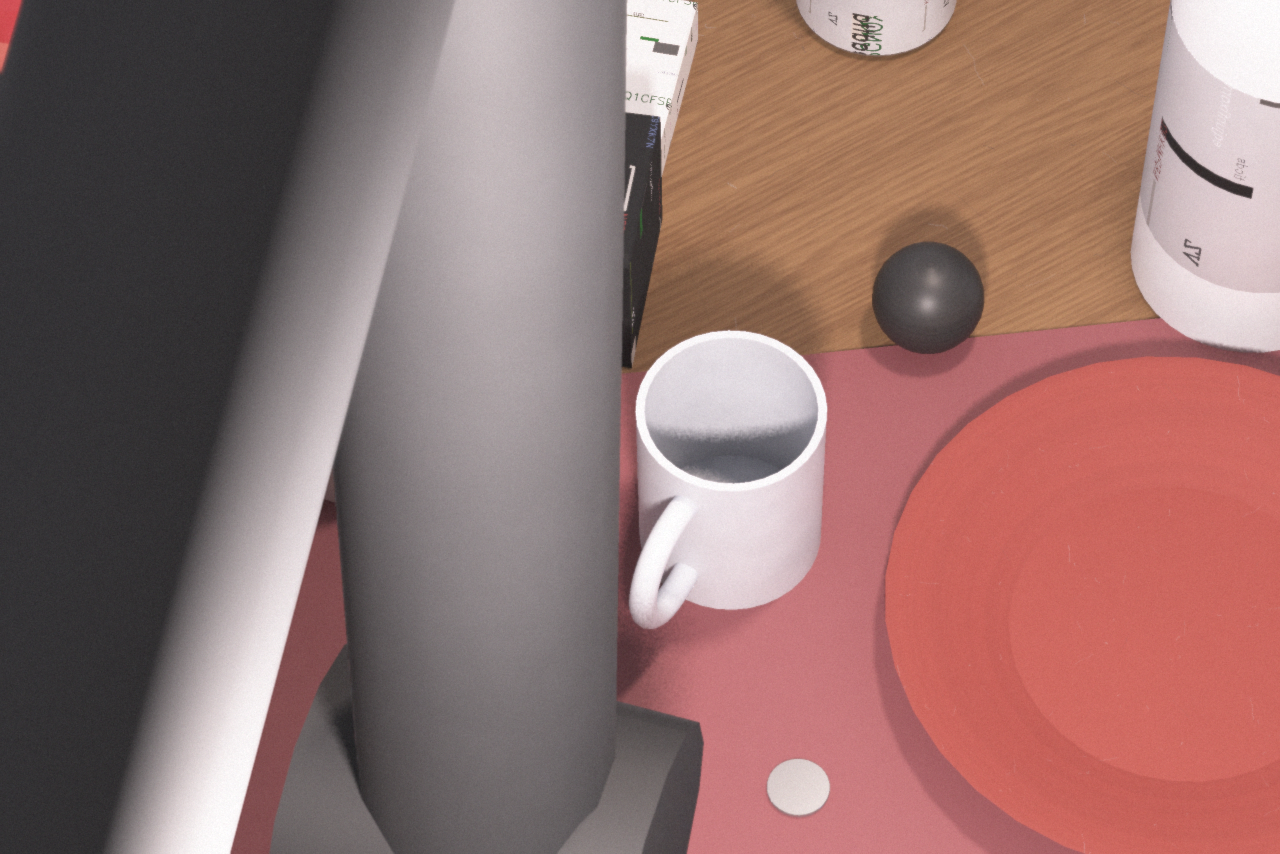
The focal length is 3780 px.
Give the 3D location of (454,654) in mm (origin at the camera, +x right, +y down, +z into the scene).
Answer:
(-50, 61, 1021)

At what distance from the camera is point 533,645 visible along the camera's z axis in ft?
3.36

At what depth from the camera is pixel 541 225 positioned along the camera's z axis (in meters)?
0.89

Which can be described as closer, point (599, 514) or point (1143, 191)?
point (599, 514)

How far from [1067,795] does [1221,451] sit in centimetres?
16.0

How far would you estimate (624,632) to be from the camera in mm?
1386

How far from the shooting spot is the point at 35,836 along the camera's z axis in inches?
24.98

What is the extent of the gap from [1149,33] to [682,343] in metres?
0.29

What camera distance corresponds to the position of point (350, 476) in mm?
986

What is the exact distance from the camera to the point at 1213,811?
1332 mm

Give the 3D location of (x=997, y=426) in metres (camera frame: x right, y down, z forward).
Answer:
(0.133, 0.000, 1.407)

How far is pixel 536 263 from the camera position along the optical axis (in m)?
0.90

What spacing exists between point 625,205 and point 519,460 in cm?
46.2

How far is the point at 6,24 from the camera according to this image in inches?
45.45

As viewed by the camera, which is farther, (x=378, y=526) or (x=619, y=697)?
(x=619, y=697)

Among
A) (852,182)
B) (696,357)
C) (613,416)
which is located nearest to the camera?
(613,416)

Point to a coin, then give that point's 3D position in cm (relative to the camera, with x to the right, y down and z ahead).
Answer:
(798, 788), at (5.7, 12.9, 134.8)

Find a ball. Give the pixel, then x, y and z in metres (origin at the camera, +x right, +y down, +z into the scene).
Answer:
(928,297), at (0.108, -0.049, 1.417)

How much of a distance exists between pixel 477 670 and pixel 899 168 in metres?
0.53
